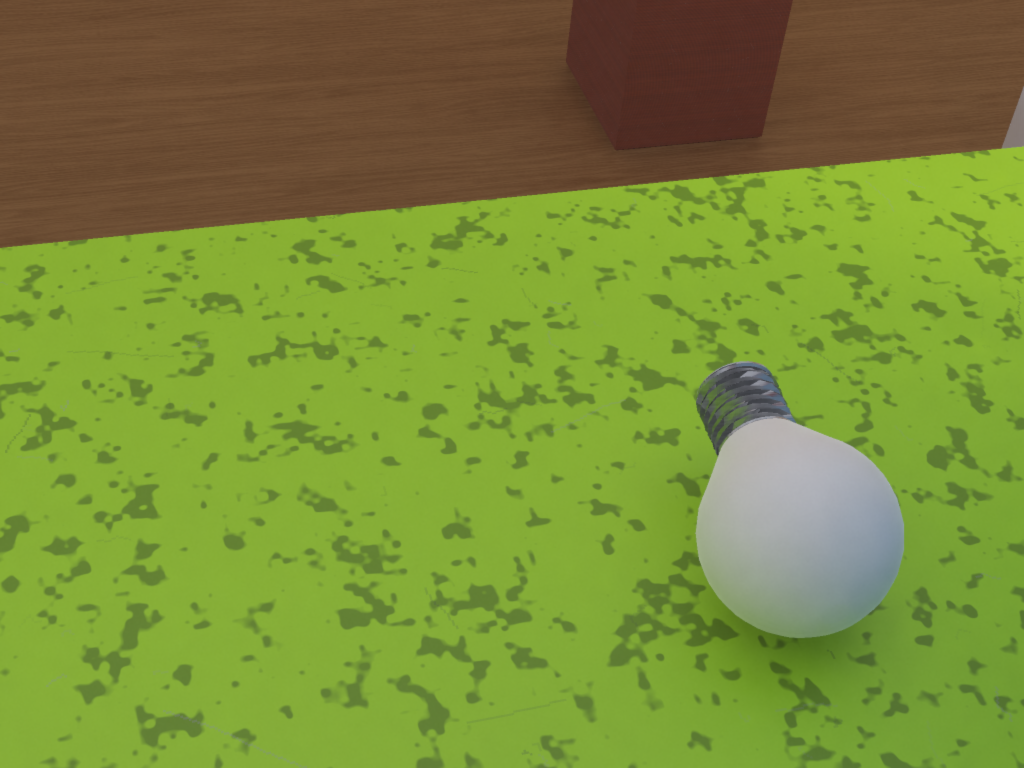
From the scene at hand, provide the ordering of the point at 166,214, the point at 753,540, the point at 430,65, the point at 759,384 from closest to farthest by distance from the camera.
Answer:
1. the point at 753,540
2. the point at 759,384
3. the point at 166,214
4. the point at 430,65

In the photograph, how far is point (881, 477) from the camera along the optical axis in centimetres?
40.8

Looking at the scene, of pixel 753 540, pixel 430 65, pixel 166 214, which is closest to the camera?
pixel 753 540

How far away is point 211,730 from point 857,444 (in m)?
0.23

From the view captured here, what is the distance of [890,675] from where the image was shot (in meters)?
0.42

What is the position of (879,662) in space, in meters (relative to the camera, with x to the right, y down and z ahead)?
(0.104, 0.079, 0.424)

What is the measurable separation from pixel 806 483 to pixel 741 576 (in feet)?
0.10

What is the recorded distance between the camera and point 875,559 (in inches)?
15.57

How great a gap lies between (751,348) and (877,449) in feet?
0.19

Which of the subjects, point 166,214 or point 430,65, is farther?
point 430,65

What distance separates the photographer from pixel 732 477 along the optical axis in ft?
1.34

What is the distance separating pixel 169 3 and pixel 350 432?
1.97 metres

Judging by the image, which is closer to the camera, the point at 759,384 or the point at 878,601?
the point at 878,601

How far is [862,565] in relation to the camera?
0.39 meters

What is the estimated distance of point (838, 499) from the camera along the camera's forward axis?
39.3 cm

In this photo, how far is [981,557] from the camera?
1.498 feet

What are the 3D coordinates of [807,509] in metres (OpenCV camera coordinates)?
(0.077, 0.033, 0.392)

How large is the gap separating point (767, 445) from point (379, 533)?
0.12 m

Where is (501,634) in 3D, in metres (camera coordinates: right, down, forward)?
(-0.003, 0.070, 0.421)

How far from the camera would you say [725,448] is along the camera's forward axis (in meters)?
0.43

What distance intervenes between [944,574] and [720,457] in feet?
0.27

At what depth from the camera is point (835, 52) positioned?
7.693 ft

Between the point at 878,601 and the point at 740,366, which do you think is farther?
the point at 740,366
